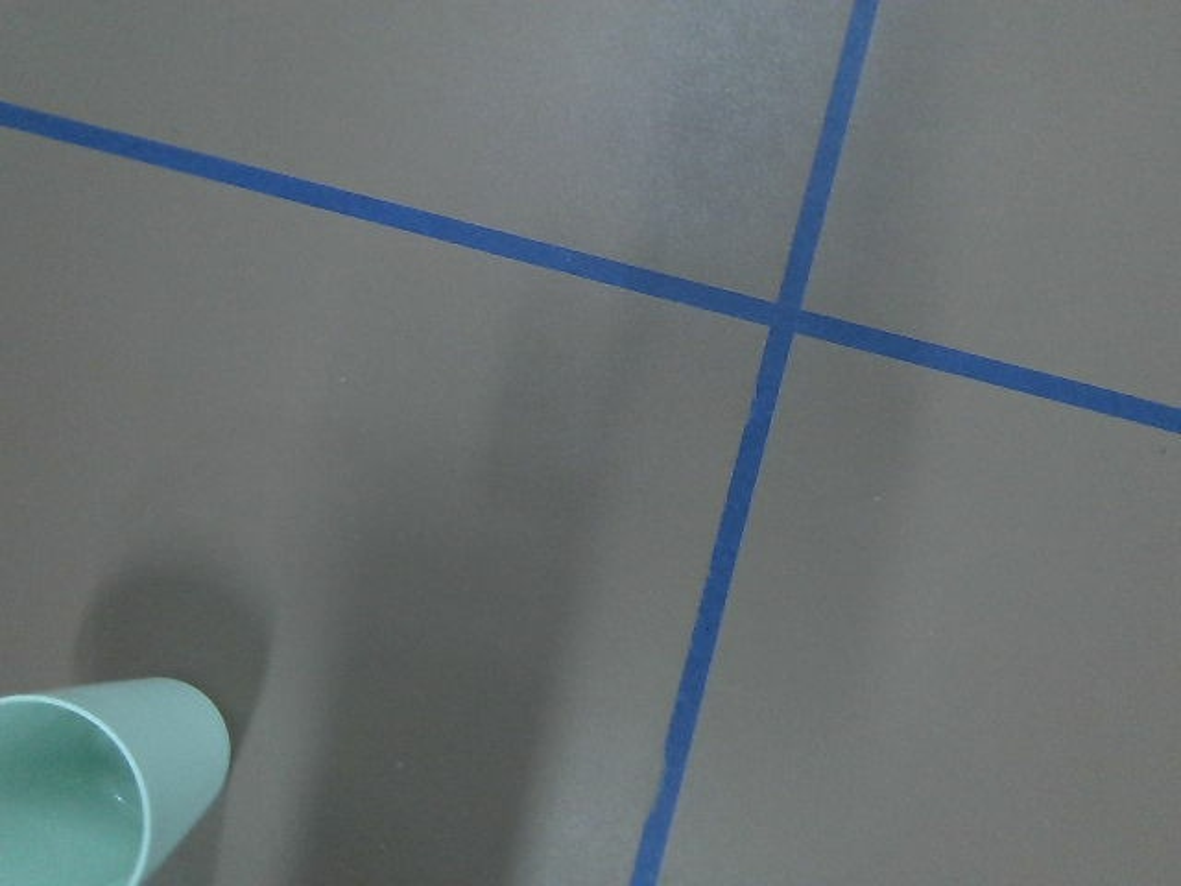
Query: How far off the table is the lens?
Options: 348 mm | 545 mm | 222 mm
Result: 348 mm
